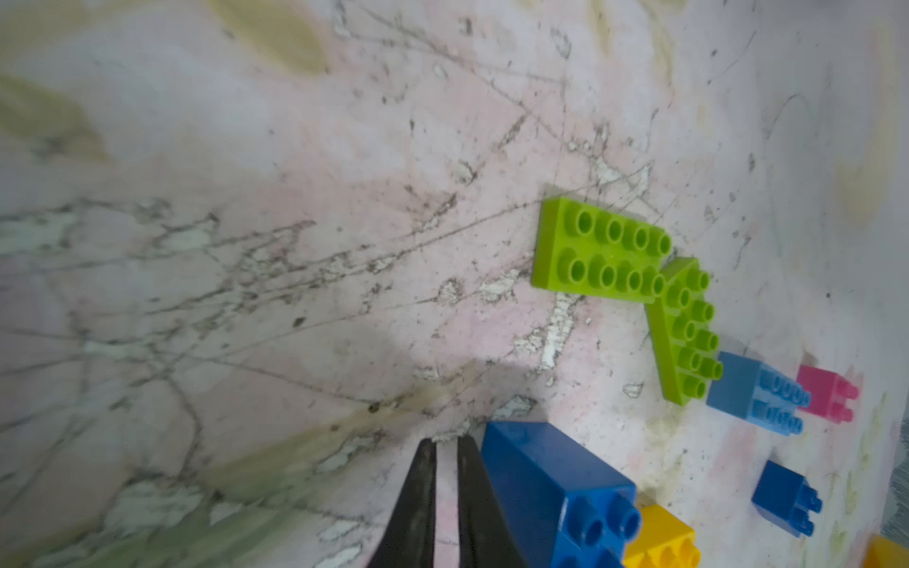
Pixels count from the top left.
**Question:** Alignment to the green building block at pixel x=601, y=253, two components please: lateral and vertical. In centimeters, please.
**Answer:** 6.0 cm to the right; 4.0 cm up.

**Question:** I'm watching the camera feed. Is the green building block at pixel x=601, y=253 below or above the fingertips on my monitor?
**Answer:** Above.

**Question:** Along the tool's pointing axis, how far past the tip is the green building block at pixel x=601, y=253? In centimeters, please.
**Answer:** Approximately 5.2 cm.

